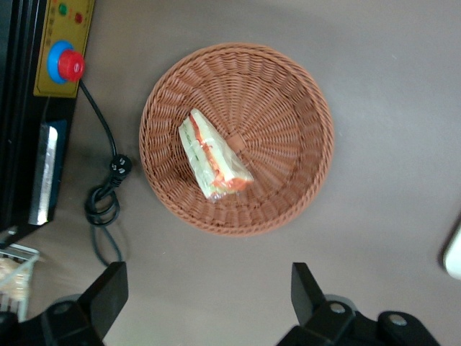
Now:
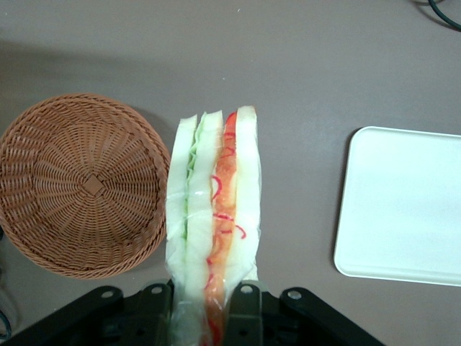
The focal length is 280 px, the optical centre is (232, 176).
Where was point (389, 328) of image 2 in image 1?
out of view
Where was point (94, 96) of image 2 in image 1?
[271, 51]
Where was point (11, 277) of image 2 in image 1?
[128, 215]
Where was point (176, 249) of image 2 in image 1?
moved
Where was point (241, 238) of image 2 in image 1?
moved
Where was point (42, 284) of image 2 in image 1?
[156, 228]
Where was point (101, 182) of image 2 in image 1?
[245, 141]
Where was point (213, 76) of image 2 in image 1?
[384, 52]
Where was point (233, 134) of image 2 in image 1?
moved
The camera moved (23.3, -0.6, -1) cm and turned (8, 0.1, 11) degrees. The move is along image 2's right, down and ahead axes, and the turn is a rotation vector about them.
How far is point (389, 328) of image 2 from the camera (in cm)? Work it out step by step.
Match in image 1: out of view, so can't triangulate
Depth by eye ~ 51.6 cm
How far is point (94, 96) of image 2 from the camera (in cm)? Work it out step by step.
Match in image 1: (271, 51)
Lens distortion: small
Without the rotation = (271, 51) rotated by (-8, -0.1, -11) degrees = (249, 90)
Parallax in x = 249 - 94 = 155 px
Pixels from centre = 249 - 232 = 17 px
Depth = (focal length * move right - pixels from centre * move ahead) / parallax = (280 * 23.3 - 17 * (-1)) / 155 = (6524 - (-17)) / 155 = 6541 / 155 = 42.2 cm
